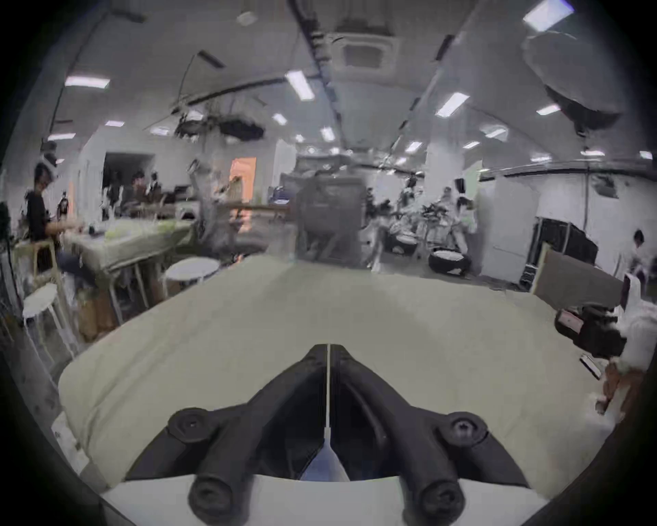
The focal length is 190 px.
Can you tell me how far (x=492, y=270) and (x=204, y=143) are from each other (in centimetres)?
869.4

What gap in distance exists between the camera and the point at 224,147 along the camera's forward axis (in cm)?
573.0

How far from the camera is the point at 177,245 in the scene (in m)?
1.248

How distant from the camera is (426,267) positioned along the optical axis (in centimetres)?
295.3

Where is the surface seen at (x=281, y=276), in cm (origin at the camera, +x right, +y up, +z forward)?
(-20.6, -5.6, 81.7)

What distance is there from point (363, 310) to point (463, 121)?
268.16 inches

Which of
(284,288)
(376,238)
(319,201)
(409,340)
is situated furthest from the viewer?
(376,238)

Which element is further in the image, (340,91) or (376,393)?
(340,91)

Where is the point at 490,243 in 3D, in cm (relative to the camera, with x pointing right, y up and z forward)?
(258.2, 32.0, 240.8)

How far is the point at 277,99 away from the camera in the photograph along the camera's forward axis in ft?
15.744

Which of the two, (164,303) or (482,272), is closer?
(164,303)

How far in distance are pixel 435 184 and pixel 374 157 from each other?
2915mm

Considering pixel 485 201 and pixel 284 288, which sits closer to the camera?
pixel 284 288

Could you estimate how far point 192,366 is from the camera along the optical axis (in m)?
0.304

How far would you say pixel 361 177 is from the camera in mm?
771

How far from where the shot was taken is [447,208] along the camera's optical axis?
2.395 m

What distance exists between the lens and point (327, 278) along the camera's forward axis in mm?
859

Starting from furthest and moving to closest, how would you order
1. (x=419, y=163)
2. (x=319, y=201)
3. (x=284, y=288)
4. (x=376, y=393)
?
(x=419, y=163)
(x=319, y=201)
(x=284, y=288)
(x=376, y=393)

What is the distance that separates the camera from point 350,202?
2.825ft

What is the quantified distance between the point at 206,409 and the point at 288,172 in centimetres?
97.0

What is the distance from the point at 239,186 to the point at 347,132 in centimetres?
661.4

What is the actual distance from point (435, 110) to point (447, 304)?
21.278 ft

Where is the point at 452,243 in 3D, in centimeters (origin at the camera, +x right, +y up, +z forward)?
(212.6, 34.6, 293.3)
